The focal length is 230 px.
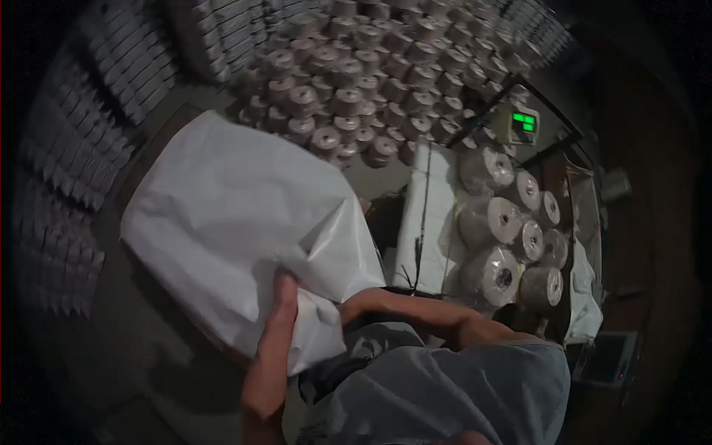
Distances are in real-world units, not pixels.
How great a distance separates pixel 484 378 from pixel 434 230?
653 mm

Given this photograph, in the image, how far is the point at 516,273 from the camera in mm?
682

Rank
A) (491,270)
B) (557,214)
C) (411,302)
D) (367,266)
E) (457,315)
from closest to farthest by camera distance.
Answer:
(457,315) < (411,302) < (367,266) < (491,270) < (557,214)

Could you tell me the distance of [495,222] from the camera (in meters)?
0.68

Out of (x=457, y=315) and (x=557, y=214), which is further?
(x=557, y=214)

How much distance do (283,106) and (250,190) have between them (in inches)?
50.75

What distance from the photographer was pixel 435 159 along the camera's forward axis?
877 mm

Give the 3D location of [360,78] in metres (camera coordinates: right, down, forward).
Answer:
(-0.013, -1.046, 1.400)

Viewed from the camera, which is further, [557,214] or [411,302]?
[557,214]

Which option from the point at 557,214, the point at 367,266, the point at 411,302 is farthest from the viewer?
the point at 557,214

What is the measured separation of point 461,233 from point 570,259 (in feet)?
3.78

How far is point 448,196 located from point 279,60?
4.837 ft

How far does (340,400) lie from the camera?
0.28 metres

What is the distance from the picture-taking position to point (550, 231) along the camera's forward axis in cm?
78.5

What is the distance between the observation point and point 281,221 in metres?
0.47

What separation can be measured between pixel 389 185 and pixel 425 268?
44.14 inches

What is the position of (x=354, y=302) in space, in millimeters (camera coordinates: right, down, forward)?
(-18, 174, 491)

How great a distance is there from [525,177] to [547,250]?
1.146ft

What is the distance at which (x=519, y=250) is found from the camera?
2.306 feet

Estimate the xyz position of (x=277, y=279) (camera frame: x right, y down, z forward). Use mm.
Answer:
(-164, 106, 411)

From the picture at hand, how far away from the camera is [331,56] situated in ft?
4.31

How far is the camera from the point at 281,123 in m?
1.44
